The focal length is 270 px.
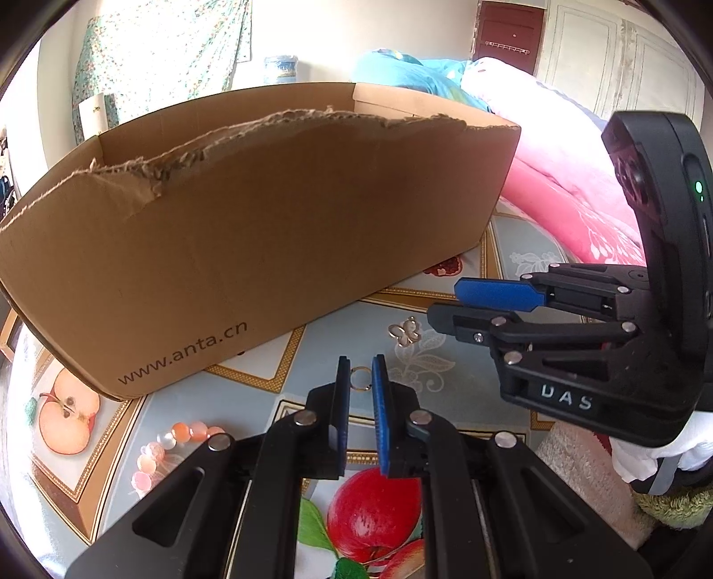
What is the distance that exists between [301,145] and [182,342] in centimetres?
9.6

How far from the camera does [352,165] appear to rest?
0.10 metres

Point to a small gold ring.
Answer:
(360,379)

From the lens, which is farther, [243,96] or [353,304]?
[243,96]

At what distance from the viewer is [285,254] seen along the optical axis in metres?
0.11

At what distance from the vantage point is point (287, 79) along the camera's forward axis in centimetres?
138.1

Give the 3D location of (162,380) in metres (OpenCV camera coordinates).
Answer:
(-0.100, 0.041, 0.111)

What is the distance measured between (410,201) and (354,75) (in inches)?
23.00

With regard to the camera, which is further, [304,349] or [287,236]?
[304,349]

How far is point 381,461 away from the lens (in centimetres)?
7.1

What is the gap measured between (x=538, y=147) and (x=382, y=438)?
20.52 inches

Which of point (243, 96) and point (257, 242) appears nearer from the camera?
point (257, 242)

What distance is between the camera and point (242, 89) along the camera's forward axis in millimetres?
194

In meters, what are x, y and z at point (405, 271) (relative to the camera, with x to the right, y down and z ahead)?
(0.032, -0.019, 0.179)

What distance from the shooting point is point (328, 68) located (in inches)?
62.14

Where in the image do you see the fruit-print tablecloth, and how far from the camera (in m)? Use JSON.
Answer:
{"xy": [513, 250], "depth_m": 0.221}

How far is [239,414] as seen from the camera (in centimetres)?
11.5

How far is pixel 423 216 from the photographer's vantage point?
0.482ft

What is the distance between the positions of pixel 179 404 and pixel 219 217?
0.325ft
